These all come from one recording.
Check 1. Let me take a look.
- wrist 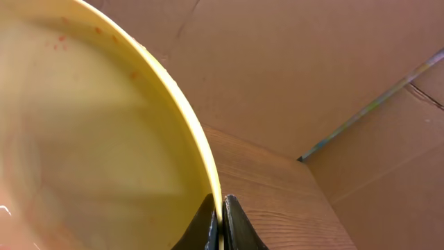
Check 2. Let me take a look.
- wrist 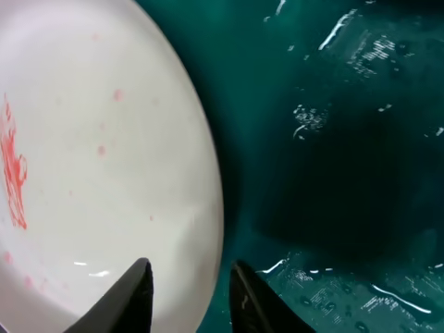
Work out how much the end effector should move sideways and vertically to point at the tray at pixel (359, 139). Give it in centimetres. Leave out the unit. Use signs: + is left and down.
-5.4, -3.9
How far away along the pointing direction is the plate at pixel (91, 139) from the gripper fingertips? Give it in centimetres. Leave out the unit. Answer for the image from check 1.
3.7
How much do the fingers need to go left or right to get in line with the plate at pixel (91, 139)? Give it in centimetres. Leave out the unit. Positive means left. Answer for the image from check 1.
7.1
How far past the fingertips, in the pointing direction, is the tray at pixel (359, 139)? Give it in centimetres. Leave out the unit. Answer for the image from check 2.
1.8
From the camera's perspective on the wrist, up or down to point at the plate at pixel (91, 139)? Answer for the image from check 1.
up
